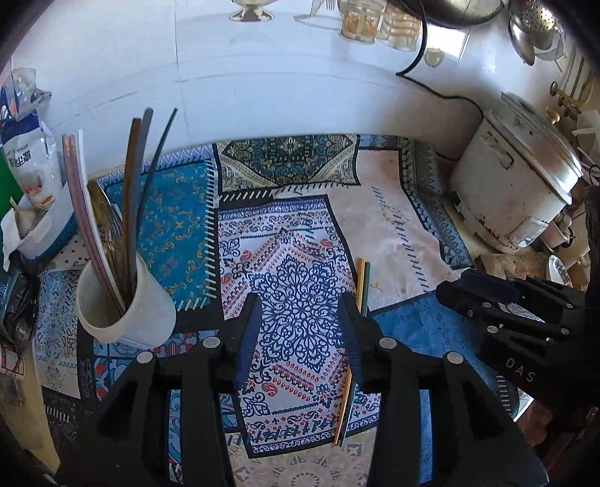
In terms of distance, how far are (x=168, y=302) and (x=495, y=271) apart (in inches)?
19.88

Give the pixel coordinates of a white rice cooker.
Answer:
(514, 187)

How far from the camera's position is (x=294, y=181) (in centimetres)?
37.2

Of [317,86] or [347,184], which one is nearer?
[317,86]

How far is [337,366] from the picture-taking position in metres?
0.226

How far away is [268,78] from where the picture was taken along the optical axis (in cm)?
26.0

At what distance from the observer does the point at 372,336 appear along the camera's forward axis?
82 millimetres

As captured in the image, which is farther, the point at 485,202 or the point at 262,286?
the point at 485,202

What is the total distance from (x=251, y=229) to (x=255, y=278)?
73 mm

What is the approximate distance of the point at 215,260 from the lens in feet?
0.914

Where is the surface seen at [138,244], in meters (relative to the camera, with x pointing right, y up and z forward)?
(-0.236, -0.004, 0.274)

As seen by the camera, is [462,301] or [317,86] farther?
[317,86]

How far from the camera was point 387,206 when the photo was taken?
1.223 ft

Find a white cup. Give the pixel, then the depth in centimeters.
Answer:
(128, 311), 14.1 centimeters

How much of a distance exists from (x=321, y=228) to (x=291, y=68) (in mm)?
237

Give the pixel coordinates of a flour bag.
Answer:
[26, 157]

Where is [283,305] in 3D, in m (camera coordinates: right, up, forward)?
(-0.020, -0.074, 0.259)

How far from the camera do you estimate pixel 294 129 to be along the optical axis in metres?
0.342

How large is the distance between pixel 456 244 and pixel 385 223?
6.03 inches

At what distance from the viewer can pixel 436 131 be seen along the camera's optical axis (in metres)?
0.371
